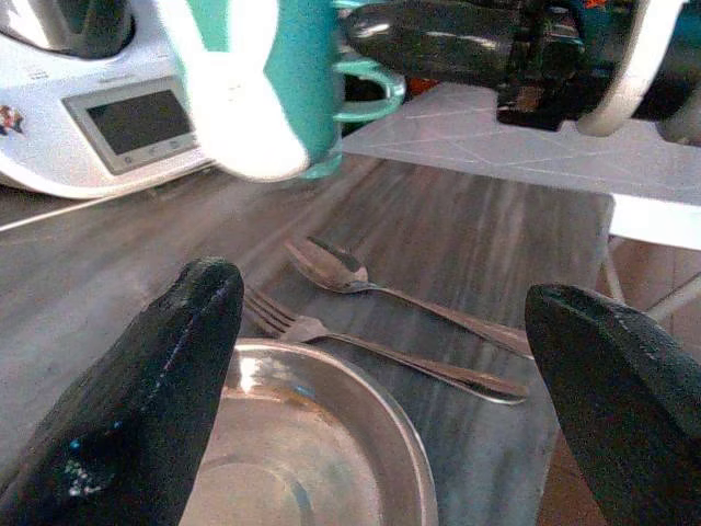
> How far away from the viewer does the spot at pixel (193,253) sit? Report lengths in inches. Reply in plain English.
The distance between the lens and the spot at pixel (193,253) is 13.9 inches.
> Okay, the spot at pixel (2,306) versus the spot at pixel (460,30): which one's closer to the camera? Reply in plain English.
From the camera's viewpoint, the closer of the spot at pixel (2,306) and the spot at pixel (460,30) is the spot at pixel (460,30).
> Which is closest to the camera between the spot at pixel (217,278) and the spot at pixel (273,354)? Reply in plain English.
Of the spot at pixel (217,278) and the spot at pixel (273,354), the camera is closer to the spot at pixel (217,278).
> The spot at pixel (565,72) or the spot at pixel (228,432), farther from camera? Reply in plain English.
In terms of distance to the camera, between the spot at pixel (565,72) and the spot at pixel (228,432) the larger belongs to the spot at pixel (228,432).
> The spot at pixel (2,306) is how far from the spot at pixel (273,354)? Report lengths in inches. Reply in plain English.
The segment joining the spot at pixel (273,354) and the spot at pixel (2,306) has a length of 8.8 inches.
